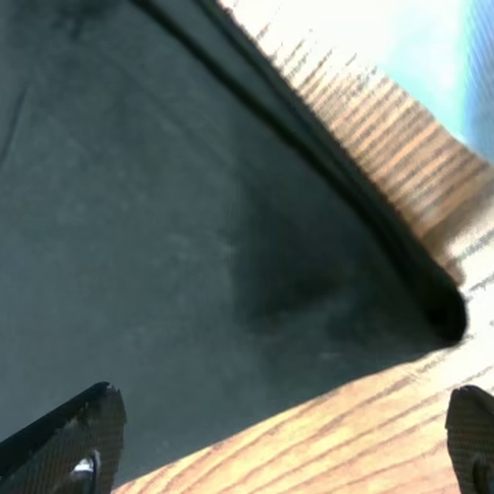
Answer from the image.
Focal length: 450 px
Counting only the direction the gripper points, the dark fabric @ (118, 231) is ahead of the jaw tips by 63 millimeters.
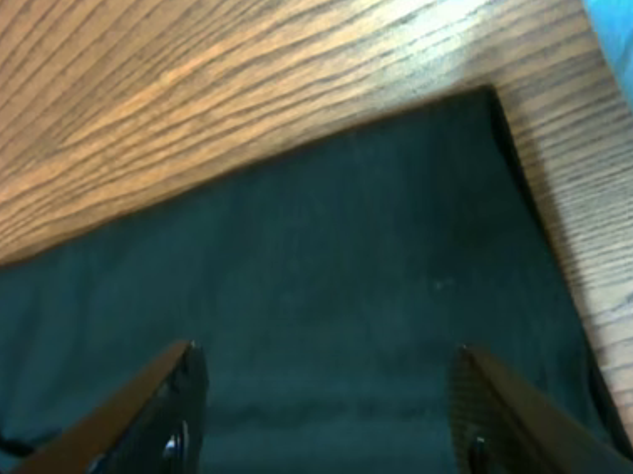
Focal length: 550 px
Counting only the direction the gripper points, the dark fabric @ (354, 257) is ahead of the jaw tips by 135 millimeters.
